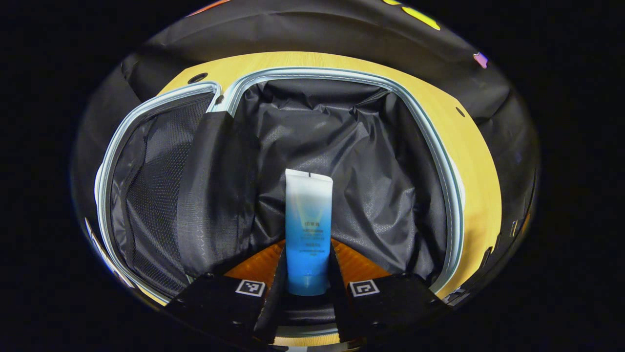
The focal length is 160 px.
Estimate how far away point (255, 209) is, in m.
0.152
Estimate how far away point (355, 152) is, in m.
0.188
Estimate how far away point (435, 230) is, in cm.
12.0
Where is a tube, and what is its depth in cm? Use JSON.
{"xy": [300, 259], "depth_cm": 11.1}
